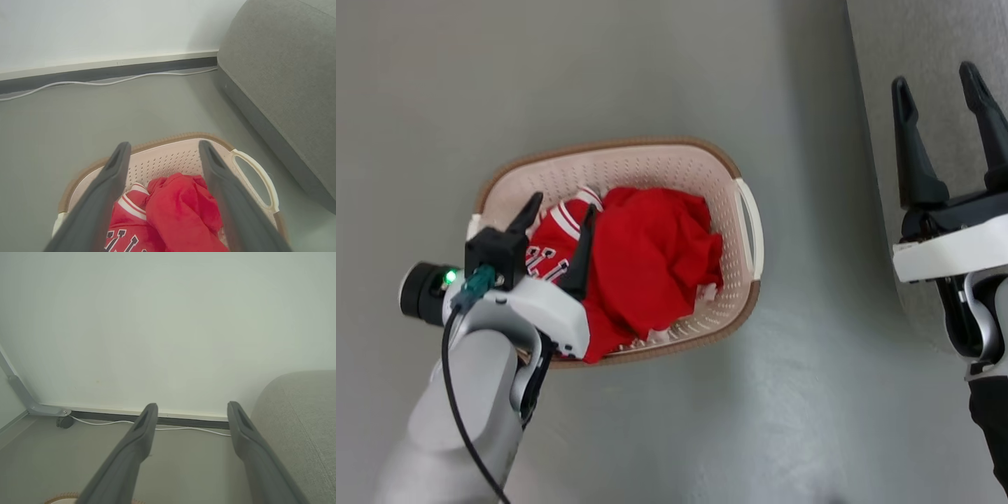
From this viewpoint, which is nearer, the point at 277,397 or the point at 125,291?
the point at 277,397

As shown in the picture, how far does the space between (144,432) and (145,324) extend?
1.727 feet

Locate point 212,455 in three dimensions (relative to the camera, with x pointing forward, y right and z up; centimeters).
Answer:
(59.3, 16.1, -28.2)

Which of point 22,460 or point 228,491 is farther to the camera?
point 22,460

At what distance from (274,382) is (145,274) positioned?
1.455 feet

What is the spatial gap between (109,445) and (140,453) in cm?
69.4

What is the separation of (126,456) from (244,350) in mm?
534

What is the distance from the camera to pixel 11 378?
2.577 ft

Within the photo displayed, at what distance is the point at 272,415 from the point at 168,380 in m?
0.40

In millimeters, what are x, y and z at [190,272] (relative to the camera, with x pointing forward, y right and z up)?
(470, 59, 276)

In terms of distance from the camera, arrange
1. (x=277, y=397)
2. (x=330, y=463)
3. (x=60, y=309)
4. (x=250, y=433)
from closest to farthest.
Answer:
(x=250, y=433) → (x=330, y=463) → (x=277, y=397) → (x=60, y=309)

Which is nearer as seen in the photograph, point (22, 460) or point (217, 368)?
point (217, 368)

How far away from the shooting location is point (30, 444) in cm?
76.5

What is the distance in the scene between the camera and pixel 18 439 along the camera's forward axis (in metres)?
0.80

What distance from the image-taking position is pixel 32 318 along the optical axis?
663mm

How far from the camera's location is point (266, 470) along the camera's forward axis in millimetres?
58

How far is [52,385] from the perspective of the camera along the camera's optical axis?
822 mm

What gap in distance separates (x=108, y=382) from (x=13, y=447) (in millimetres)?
492

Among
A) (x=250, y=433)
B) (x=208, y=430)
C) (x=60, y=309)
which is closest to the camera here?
(x=250, y=433)

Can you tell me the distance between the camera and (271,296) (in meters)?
0.44

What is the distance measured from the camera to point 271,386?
15.36 inches

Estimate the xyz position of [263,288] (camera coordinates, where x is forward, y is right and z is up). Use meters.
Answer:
(0.437, 0.246, 0.233)

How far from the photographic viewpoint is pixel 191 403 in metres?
0.68
